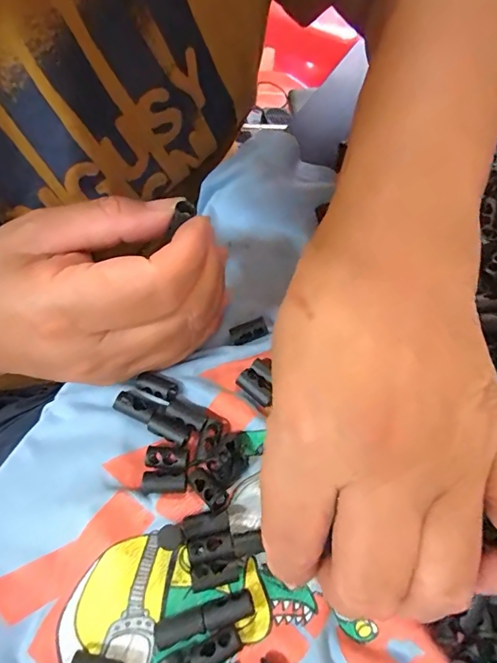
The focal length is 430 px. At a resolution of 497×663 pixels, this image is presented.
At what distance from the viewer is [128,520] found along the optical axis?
0.173 meters

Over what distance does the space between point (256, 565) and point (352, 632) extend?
0.042 metres

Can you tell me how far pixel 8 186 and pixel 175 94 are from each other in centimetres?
9.0

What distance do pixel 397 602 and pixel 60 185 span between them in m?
0.214

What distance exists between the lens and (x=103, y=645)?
0.155 meters

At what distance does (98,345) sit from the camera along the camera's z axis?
156 mm

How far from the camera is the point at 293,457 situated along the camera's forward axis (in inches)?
4.70

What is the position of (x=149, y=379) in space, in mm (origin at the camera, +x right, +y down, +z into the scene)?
(-45, 22, 192)

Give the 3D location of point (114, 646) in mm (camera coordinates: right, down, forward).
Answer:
(-49, 115, 156)

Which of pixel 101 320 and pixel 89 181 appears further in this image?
pixel 89 181

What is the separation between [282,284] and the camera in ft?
0.729

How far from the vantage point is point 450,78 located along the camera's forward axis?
0.175 metres

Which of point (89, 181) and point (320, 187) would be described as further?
point (320, 187)

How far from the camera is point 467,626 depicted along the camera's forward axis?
153 mm

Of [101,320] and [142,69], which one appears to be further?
[142,69]

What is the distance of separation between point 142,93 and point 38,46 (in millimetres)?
47

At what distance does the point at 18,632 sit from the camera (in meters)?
0.158

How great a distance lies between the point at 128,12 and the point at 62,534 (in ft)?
0.712

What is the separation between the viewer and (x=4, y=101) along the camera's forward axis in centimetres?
18.3

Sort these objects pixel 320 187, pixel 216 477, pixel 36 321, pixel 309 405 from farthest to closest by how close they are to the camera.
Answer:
pixel 320 187
pixel 216 477
pixel 36 321
pixel 309 405

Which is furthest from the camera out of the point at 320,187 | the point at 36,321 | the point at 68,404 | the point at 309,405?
the point at 320,187

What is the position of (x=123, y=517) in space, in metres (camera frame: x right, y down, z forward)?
(-0.051, 0.075, 0.172)

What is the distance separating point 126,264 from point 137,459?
0.289 feet
